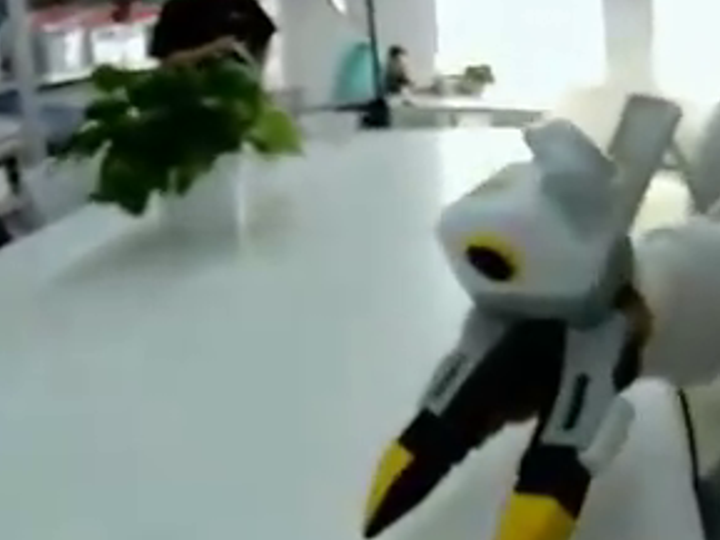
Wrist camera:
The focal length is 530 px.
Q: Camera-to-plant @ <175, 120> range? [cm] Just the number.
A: 68.5
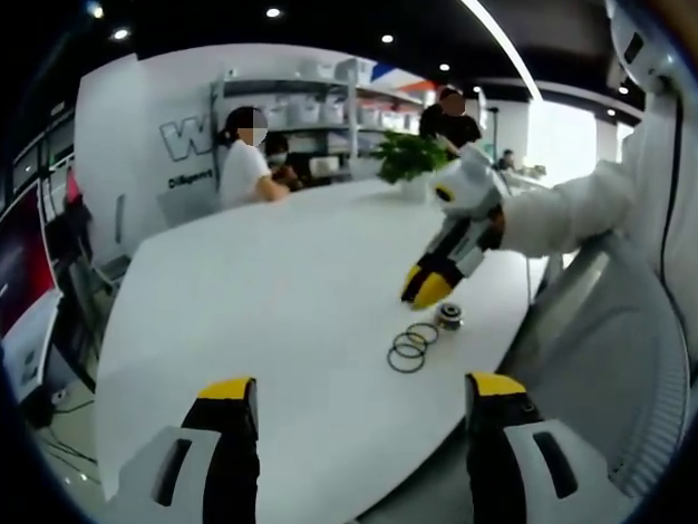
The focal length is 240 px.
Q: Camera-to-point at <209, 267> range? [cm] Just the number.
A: 50.1
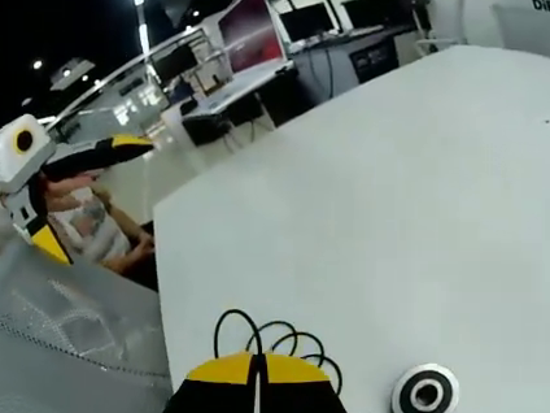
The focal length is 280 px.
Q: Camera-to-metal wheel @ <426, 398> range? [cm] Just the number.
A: 10.7
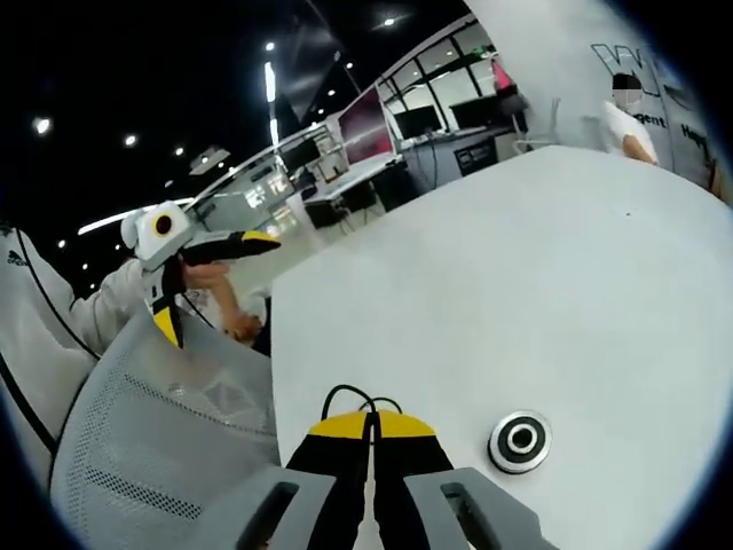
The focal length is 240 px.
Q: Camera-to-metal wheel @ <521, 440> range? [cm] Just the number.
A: 10.3
